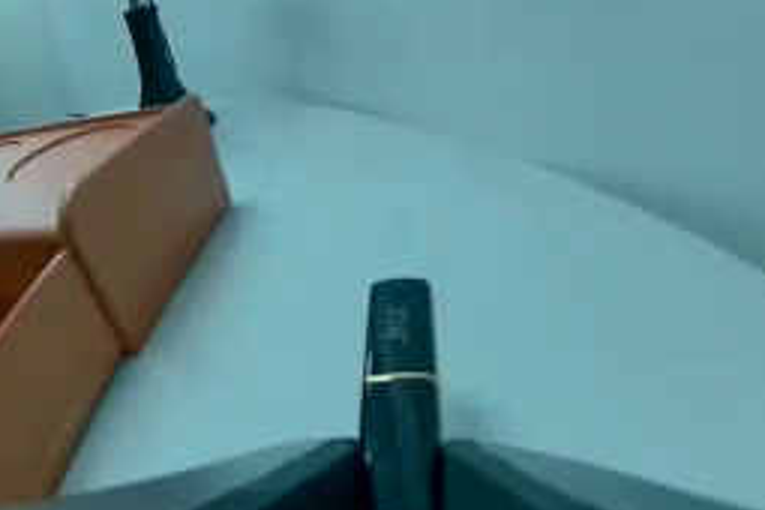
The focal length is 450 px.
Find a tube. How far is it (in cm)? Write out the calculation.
Location: (394, 394)
Edge pixels: (361, 412), (439, 412)
Apparent size = 439 − 361 = 78 px
Actual size ≈ 2.0 cm
Distance = focal length × actual size ÷ apparent size = 450 × 2.0 ÷ 78 = 11.5 cm
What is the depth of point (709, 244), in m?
0.23
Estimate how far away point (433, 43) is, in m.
0.35
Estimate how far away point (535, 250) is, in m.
0.24
